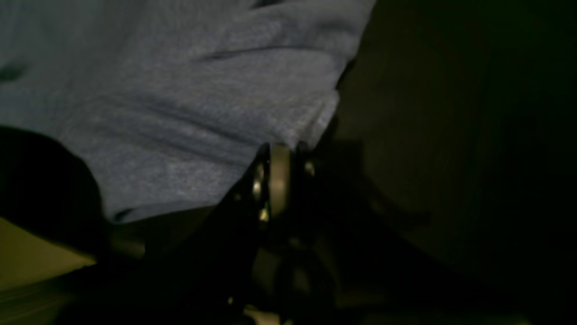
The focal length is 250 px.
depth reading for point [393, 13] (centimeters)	27.2
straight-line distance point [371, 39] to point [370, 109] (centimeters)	7.8
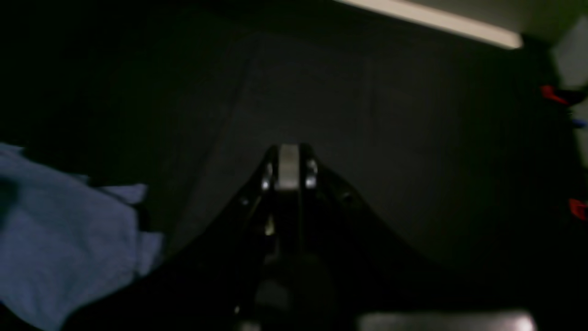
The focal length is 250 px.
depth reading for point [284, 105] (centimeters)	42.2
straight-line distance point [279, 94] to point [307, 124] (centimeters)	7.3
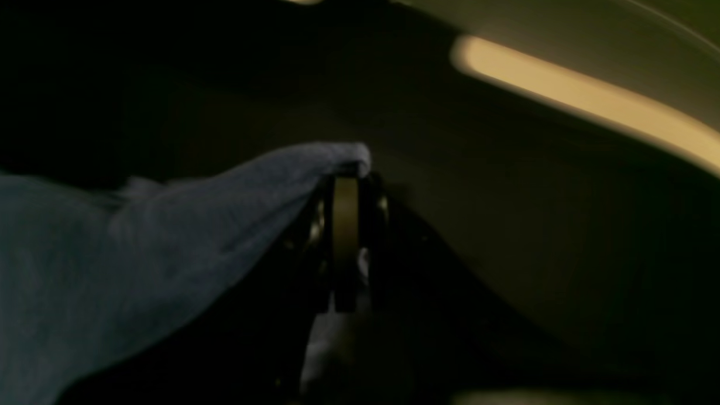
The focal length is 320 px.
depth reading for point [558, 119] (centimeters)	40.0
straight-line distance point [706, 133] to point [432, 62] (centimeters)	33.8
